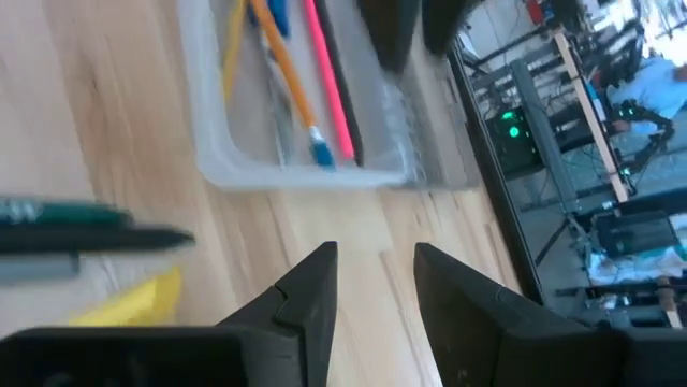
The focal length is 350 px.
Excluding the object nearer the right edge of the view, which one remains, the green pen at x=23, y=211 or the pink pen at x=333, y=102?
A: the green pen
B: the pink pen
=> A: the green pen
If the pink pen at x=333, y=102 were knocked directly away from the green pen at x=23, y=211, would it slide toward the left or right edge of the picture?
A: left
B: right
=> B: right
